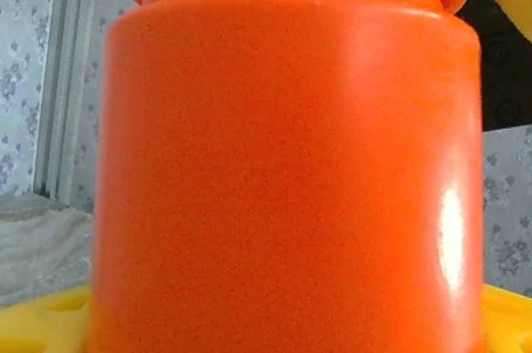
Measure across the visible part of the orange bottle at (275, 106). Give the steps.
Physical span: about 4.4 cm
Endpoints: (104, 106), (479, 106)
Span in the image = 479 - 104 = 375 px
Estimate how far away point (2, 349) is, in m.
0.066
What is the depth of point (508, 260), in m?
0.658
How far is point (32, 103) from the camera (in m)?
0.761
